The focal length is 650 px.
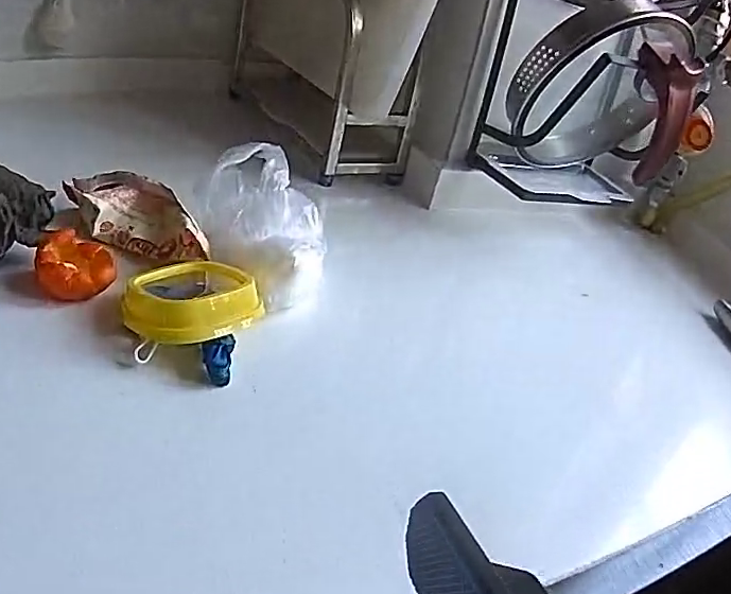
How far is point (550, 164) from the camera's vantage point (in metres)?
0.568

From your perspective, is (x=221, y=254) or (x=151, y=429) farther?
(x=221, y=254)

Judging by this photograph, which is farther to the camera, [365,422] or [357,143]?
[357,143]

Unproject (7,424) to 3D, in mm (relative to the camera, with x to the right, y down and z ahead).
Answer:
(-159, 57, 257)

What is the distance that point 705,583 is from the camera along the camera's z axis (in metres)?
0.347

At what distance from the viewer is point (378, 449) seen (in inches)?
12.35

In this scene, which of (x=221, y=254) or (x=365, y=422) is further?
(x=221, y=254)

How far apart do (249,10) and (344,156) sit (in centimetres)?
21.8

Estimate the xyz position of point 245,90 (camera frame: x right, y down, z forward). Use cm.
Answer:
(-11.8, -21.8, 65.6)

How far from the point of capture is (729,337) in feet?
1.773

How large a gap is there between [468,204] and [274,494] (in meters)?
0.368

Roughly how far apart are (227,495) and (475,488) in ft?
0.404

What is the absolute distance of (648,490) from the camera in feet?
1.131

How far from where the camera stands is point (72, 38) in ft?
1.885

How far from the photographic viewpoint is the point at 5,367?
0.284 meters

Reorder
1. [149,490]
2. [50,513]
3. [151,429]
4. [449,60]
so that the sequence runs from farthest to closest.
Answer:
1. [449,60]
2. [151,429]
3. [149,490]
4. [50,513]

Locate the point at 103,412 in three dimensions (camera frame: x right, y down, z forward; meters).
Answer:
(-0.120, 0.053, 0.281)

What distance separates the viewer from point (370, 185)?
0.568m

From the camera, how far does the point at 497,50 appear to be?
1.640ft

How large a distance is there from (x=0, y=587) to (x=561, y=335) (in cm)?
38.2

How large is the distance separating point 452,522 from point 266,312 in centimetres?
28.7

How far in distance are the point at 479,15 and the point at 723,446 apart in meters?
0.364

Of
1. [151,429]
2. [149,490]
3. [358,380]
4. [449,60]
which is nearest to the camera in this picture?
[149,490]
